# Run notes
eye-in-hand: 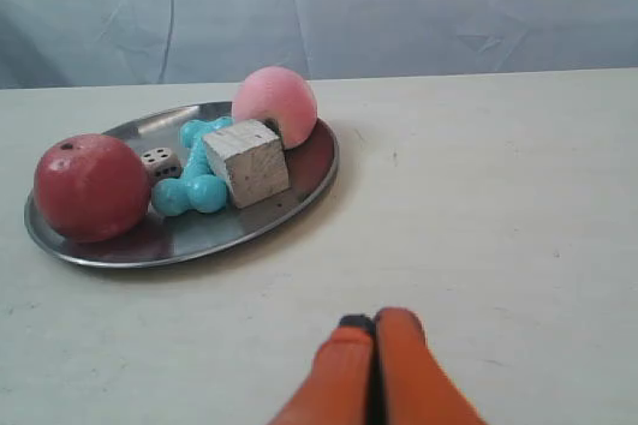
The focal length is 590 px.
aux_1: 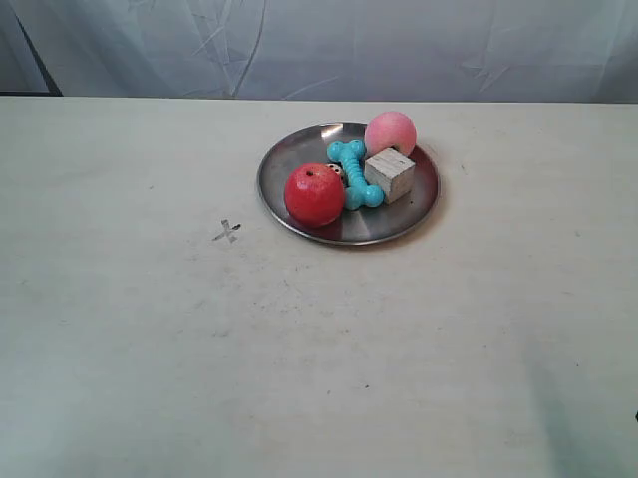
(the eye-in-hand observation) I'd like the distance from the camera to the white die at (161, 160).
Approx. 51.6cm
